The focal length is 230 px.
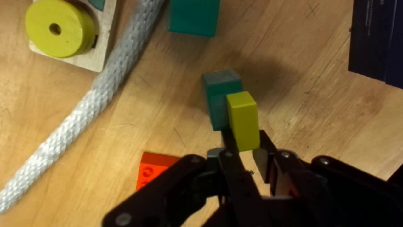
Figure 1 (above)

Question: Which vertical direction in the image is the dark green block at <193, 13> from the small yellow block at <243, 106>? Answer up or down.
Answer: up

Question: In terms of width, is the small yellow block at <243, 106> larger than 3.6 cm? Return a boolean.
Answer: false

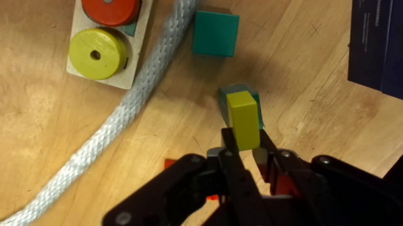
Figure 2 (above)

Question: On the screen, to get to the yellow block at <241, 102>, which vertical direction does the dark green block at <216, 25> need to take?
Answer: down

